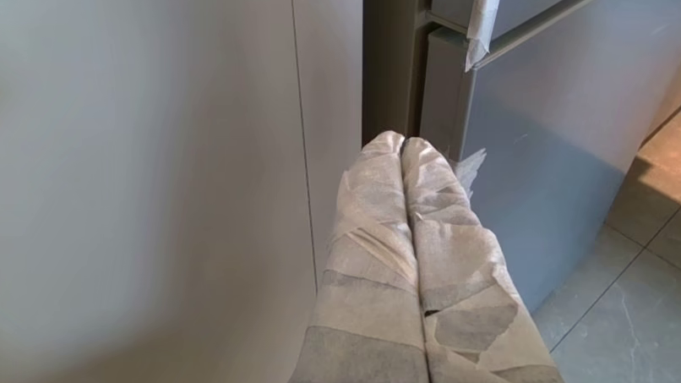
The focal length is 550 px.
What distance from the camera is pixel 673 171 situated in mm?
1450

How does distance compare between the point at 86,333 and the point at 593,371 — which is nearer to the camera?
the point at 86,333

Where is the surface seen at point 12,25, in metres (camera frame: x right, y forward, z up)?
(-0.152, 0.256, 0.077)

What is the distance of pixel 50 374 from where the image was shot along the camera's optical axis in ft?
1.30

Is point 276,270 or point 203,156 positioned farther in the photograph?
point 276,270

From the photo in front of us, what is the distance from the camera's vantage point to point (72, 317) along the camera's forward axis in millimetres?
381

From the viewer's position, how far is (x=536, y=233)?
2.580 ft

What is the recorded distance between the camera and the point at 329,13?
0.39 metres

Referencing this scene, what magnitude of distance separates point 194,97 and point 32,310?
0.560 feet

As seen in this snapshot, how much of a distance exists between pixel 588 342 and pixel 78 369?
1.01 metres

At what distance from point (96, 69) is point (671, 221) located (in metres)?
1.41

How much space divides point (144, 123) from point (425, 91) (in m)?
0.24

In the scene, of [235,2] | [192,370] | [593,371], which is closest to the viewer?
[235,2]

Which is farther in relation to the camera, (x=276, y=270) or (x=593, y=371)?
(x=593, y=371)

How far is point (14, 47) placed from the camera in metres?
0.26

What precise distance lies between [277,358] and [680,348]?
36.06 inches

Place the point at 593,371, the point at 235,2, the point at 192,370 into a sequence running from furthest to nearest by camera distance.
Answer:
the point at 593,371, the point at 192,370, the point at 235,2

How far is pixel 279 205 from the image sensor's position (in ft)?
1.56

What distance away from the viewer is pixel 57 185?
0.32 m

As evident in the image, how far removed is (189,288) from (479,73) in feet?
0.94

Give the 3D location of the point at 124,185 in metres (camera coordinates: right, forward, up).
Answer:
(-0.137, 0.351, 0.004)

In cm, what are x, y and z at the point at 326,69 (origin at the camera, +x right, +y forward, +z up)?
(-1.2, 42.4, 9.4)

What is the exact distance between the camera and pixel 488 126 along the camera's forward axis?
48.0cm
